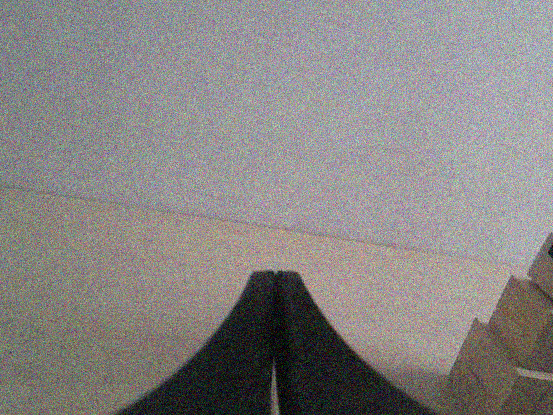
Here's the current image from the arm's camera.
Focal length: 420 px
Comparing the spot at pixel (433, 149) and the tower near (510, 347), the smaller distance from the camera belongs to the tower near (510, 347).
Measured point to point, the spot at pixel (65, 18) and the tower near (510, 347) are sixty-six centimetres apart.
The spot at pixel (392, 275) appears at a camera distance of sixty-seven centimetres.
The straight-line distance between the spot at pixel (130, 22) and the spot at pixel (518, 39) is fifty-seven centimetres.
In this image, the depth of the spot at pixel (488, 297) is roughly sixty-six centimetres.
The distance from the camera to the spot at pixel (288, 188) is seventy-one centimetres.
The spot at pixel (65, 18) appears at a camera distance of fifty-nine centimetres.
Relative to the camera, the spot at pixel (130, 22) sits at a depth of fifty-nine centimetres.
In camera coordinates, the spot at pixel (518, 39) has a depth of sixty-five centimetres.
